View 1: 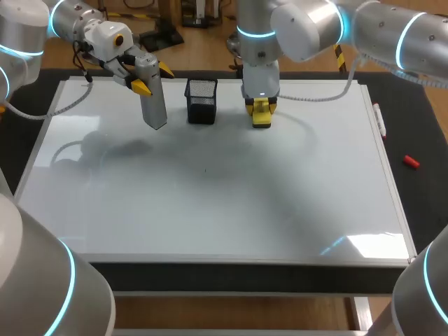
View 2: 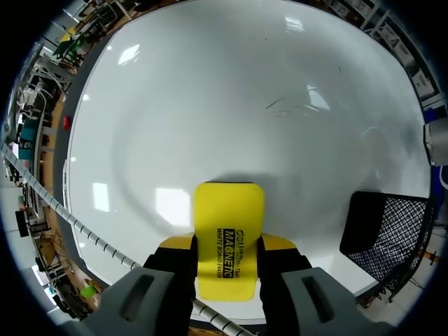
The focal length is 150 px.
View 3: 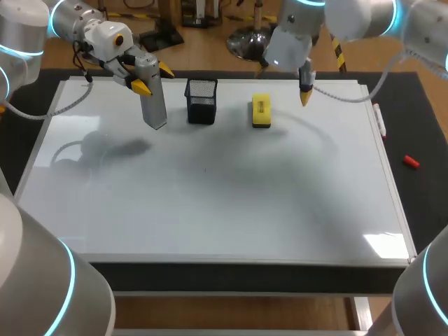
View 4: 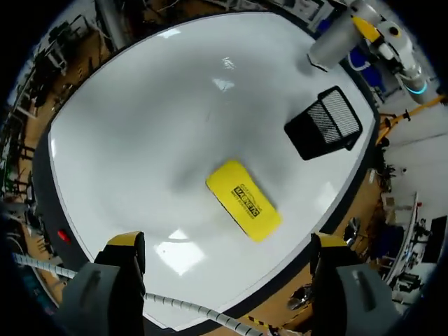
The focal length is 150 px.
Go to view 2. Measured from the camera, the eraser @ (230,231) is 9.1 cm away.
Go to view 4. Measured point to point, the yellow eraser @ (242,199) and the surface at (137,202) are 15.2 cm apart.
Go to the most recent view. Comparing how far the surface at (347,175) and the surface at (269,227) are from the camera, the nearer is the surface at (269,227).
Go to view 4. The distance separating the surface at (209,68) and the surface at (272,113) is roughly 14.4 cm.
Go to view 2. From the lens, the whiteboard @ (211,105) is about 13.0 cm away.
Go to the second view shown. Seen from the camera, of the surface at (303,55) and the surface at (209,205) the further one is the surface at (303,55).
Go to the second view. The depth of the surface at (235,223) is 9.1 cm.
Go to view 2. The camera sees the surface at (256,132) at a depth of 12.5 cm.
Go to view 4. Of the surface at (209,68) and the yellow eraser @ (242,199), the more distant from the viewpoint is the surface at (209,68).
